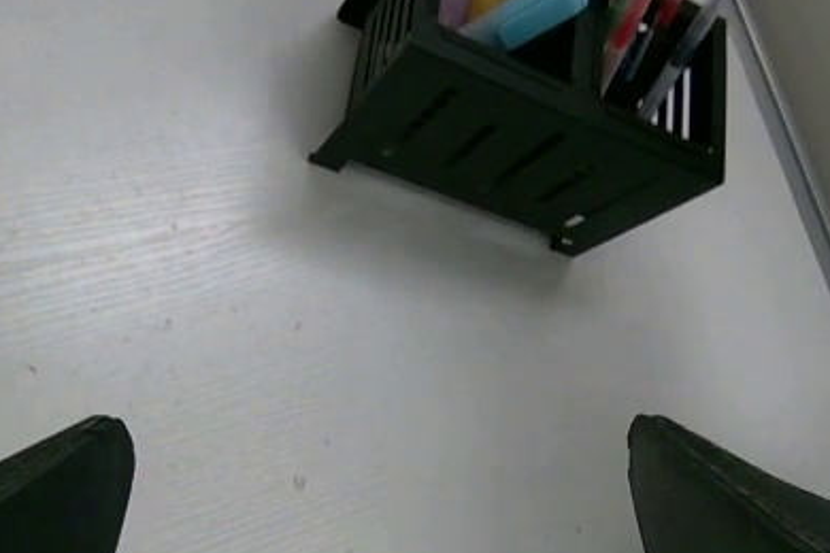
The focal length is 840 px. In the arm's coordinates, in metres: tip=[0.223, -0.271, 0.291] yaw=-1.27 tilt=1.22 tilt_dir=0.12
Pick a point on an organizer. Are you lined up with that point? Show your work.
Organizer: pixel (530, 118)
Where the gripper would land if lowered straight down: (132, 529)
Error right in the picture ≈ 0.151 m
Error up in the picture ≈ 0.192 m
Picture right, in the arm's axes = (cos(yaw), sin(yaw)) = (cos(-1.27), sin(-1.27)) = (0.296, -0.955)
Picture up, in the arm's axes = (-sin(yaw), cos(yaw)) = (0.955, 0.296)
Move = error right × picture right + error up × picture up = 0.151 × (0.296, -0.955) + 0.192 × (0.955, 0.296) = (0.228, -0.087) m
Target = tip + move = (0.223, -0.271) + (0.228, -0.087) = (0.451, -0.358) m
Distance to move = √(0.228² + (-0.087)²) = 0.244 m
Lined up (within 0.02 m)? 0.244 ≥ 0.02, so no
